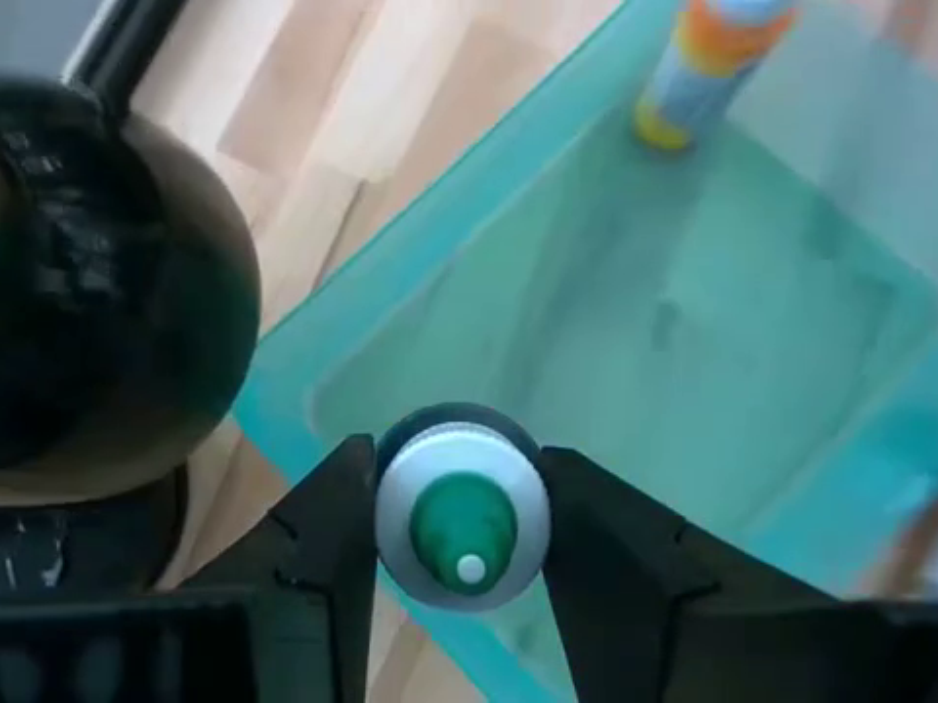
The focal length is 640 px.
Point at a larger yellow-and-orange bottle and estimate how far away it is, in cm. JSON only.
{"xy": [727, 30], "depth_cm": 20.8}
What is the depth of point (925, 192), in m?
0.271
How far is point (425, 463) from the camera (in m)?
0.084
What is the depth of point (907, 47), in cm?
28.2
